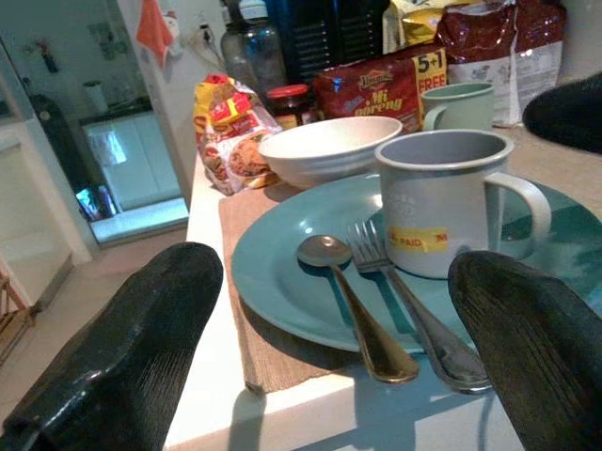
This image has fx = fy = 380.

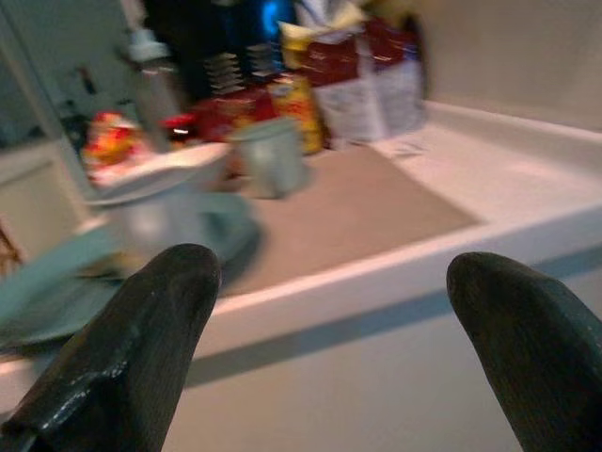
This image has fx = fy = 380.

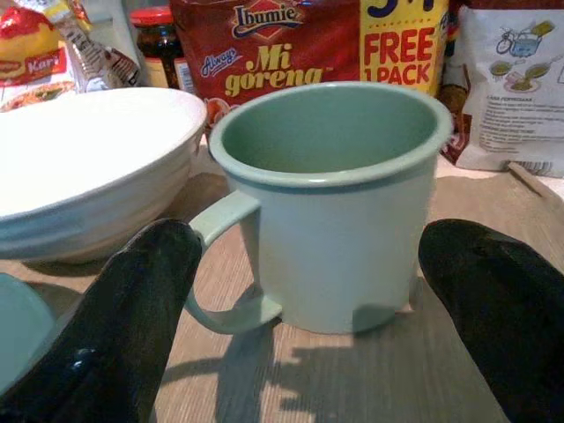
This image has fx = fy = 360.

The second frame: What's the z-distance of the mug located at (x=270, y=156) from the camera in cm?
Around 44.1 cm

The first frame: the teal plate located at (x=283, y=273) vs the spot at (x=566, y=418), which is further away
The teal plate located at (x=283, y=273)

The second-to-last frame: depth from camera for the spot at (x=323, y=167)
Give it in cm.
Around 52.4 cm

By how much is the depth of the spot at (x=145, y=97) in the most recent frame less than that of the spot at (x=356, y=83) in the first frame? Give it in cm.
25.8 cm

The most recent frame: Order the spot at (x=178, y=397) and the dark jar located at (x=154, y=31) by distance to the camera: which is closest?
The spot at (x=178, y=397)

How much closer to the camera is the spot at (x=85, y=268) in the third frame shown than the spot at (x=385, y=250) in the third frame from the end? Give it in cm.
8.0 cm

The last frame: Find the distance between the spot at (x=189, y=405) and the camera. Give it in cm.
Around 12.7 cm

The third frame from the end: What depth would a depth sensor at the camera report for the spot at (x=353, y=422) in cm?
Around 20.8 cm

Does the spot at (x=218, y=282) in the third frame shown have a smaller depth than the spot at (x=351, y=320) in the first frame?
Yes

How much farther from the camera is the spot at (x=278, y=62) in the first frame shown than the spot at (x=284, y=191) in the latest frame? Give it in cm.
48.0 cm

